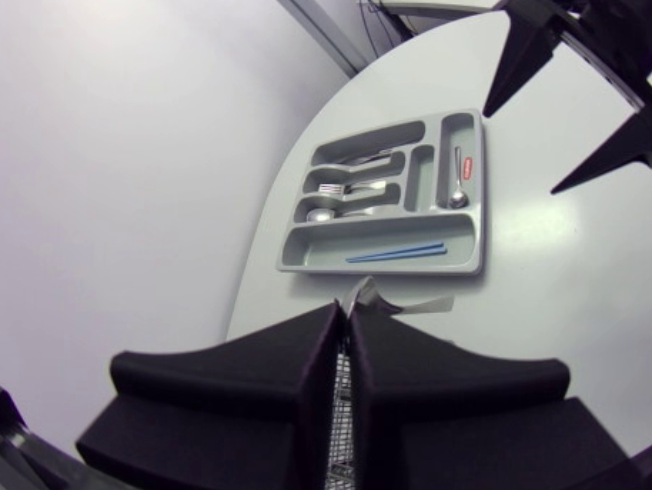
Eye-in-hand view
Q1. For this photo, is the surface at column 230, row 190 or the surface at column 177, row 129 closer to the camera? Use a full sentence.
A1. Of the surface at column 230, row 190 and the surface at column 177, row 129, nearest the camera position is the surface at column 177, row 129.

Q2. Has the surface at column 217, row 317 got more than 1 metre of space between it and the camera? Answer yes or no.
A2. No

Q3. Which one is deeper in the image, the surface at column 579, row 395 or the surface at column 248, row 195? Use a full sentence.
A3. Comparing how far the surface at column 248, row 195 and the surface at column 579, row 395 are from the camera, the farther is the surface at column 248, row 195.

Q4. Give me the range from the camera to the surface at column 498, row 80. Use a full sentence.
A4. The distance from the camera to the surface at column 498, row 80 comes out to 0.169 metres.

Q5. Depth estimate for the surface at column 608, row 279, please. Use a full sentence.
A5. The depth of the surface at column 608, row 279 is 0.269 metres.

